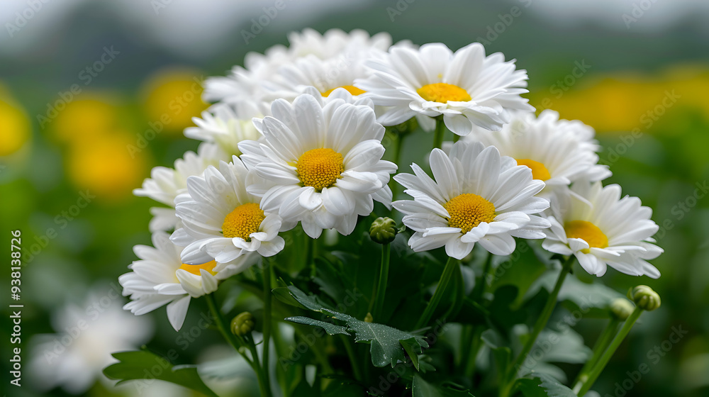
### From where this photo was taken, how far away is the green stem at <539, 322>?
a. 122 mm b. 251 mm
b. 251 mm

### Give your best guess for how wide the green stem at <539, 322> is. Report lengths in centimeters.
0.3 cm.

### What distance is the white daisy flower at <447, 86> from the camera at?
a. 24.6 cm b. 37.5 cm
a. 24.6 cm

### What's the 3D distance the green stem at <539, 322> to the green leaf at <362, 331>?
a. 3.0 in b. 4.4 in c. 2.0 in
a. 3.0 in

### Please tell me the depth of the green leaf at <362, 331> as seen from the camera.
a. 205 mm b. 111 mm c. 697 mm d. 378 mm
a. 205 mm

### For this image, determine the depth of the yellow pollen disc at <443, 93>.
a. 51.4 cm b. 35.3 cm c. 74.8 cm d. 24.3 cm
d. 24.3 cm

